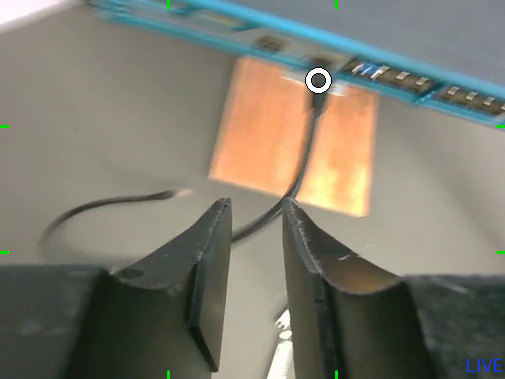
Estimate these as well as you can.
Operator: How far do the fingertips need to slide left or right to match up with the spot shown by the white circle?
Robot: right: 38 mm
